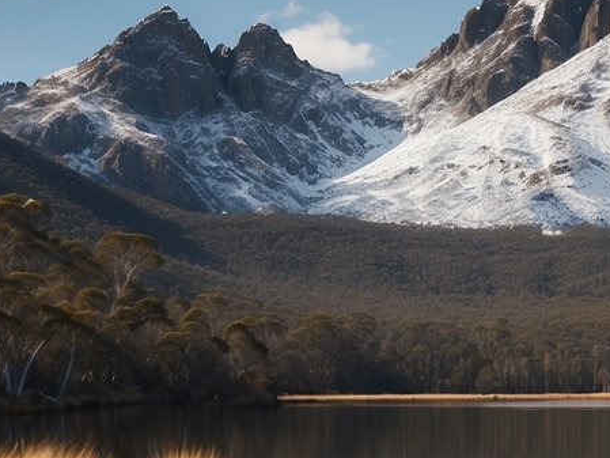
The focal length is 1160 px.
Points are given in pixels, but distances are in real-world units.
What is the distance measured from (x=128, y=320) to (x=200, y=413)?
13.4 metres

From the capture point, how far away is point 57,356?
7990cm

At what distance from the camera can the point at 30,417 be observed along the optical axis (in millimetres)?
57324

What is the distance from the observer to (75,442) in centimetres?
3720

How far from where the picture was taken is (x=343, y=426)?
5503 cm

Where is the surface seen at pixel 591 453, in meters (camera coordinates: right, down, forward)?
(8.97, 7.02, 35.27)

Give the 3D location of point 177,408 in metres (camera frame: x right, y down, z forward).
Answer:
(-8.51, 12.14, 79.39)

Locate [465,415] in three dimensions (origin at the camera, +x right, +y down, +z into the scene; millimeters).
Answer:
(9448, 11023, 67794)

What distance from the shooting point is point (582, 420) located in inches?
2369

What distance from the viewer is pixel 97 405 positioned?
7560 cm

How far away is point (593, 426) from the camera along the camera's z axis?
176 ft

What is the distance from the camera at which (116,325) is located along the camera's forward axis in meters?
80.2

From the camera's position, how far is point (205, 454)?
103 ft
